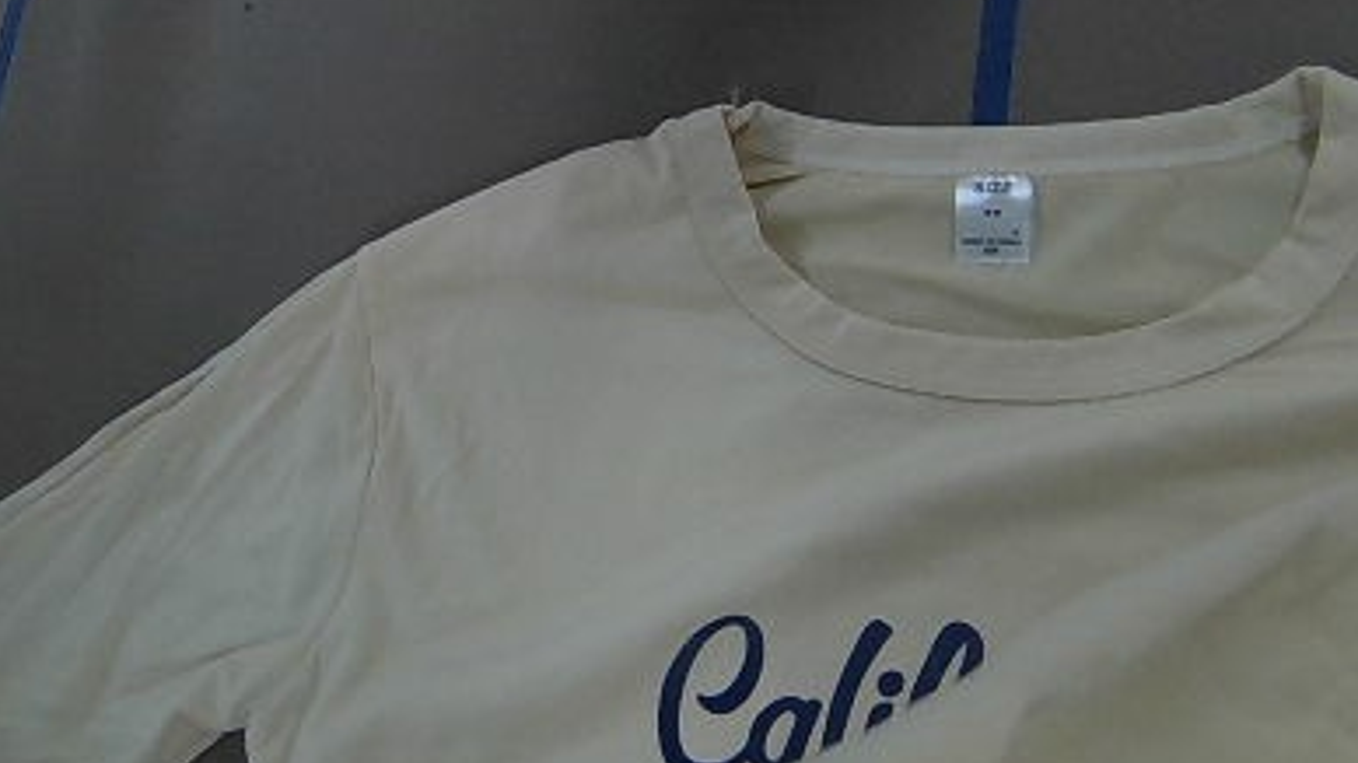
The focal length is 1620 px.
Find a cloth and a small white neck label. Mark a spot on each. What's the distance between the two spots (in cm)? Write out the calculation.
Cloth: at (645, 481), depth: about 48.5 cm
Small white neck label: at (995, 204), depth: about 46.2 cm
Offset in the image plane: about 12.8 cm
Depth offset = 48.5 - 46.2 = 2.3 cm
Distance = sqrt(offset in the image plane^2 + depth offset^2) = sqrt(12.8^2 + 2.3^2) = 13.0 cm
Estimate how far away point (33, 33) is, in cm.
66.7
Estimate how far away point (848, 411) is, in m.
0.464
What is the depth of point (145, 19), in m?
0.640
